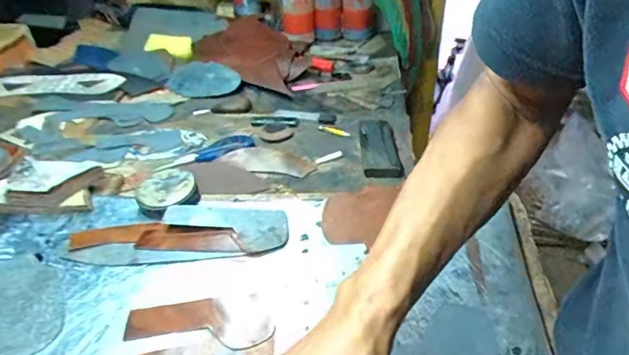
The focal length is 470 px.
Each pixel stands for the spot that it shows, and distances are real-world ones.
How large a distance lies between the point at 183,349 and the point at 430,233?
256 millimetres

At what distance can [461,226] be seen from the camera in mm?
360

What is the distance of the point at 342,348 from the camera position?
0.307 m

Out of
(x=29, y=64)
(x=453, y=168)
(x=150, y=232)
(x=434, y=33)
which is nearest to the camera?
(x=453, y=168)

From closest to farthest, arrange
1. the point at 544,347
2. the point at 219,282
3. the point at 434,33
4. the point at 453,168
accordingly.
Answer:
the point at 453,168 → the point at 544,347 → the point at 219,282 → the point at 434,33

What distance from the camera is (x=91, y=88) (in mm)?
933

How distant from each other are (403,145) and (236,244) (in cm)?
33.0

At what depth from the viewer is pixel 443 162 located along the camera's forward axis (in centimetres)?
36.8

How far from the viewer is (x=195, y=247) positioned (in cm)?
54.3

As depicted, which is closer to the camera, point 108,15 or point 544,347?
point 544,347

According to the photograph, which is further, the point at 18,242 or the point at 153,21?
the point at 153,21

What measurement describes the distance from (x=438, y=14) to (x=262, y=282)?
3.502 feet

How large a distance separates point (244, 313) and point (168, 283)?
9.7 centimetres

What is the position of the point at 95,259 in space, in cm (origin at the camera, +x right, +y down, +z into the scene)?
(-25.3, 9.5, 54.2)

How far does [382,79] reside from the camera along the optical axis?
977mm

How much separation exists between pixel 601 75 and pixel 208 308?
0.390 meters

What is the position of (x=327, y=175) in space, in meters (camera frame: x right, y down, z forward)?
(0.019, -0.003, 0.687)

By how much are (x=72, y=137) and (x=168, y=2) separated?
56.5cm

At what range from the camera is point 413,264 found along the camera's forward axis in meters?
0.335

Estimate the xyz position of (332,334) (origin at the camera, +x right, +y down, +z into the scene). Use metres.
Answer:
(0.013, 0.107, 0.320)

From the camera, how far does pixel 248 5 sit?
4.044ft

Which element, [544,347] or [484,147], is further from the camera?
[544,347]

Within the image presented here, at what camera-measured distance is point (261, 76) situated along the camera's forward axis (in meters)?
1.008
